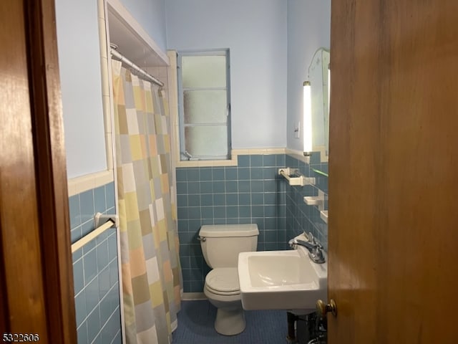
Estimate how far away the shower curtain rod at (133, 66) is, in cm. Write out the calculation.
Edges: (110, 51), (162, 87)
True size: about 37.8 cm
Apparent size = sqrt((162 - 110)^2 + (87 - 51)^2) = 63 px
Focal length: about 300 px
Depth = focal length * true size / apparent size = 300 * 37.8 / 63 = 180.0 cm
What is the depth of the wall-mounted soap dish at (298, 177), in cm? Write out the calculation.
Edges: (278, 174), (315, 179)
True size: about 24.0 cm
Apparent size = sqrt((315 - 278)^2 + (179 - 174)^2) = 37 px
Depth = focal length * true size / apparent size = 300 * 24.0 / 37 = 194.6 cm
